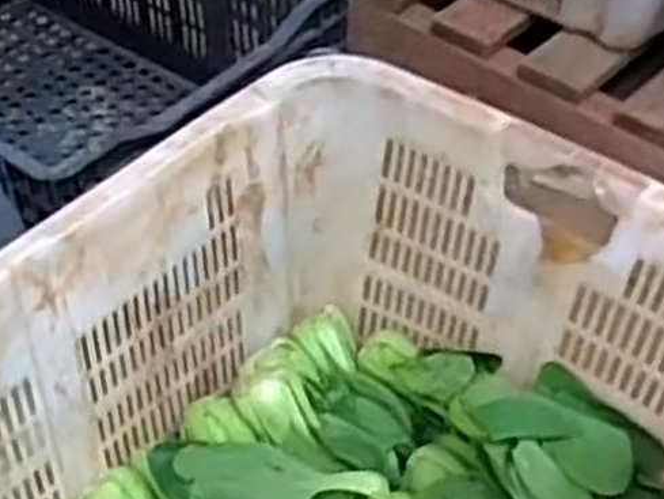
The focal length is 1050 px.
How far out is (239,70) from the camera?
3.163 ft

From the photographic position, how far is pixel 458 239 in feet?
2.954

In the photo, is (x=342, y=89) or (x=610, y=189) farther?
(x=342, y=89)

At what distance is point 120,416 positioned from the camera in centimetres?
87.6

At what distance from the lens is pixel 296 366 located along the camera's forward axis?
974mm

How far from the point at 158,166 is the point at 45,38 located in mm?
661

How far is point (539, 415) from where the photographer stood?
0.852 metres

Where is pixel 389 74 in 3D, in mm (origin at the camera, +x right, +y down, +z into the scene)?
(43, -137, 855)

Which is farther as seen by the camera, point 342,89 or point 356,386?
point 356,386

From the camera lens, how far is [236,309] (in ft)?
3.074

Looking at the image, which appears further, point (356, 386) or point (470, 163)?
point (356, 386)

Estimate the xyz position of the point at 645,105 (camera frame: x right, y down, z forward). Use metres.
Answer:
(0.349, -0.159, 1.238)

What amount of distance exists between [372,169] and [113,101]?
453mm

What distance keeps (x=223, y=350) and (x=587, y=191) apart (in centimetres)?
35.6

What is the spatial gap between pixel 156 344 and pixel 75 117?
0.448 metres

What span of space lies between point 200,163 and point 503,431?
31.5 centimetres

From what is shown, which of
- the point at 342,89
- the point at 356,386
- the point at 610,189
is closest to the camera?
the point at 610,189

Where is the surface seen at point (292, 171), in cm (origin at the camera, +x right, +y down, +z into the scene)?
(-3.5, -6.5, 90.3)

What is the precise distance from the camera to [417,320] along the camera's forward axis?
97.9cm

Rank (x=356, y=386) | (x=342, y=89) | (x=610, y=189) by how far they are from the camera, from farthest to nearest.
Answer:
(x=356, y=386) → (x=342, y=89) → (x=610, y=189)

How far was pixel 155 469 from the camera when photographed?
86.7cm

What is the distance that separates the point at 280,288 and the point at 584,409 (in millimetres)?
283

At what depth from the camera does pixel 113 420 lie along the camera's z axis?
2.858ft
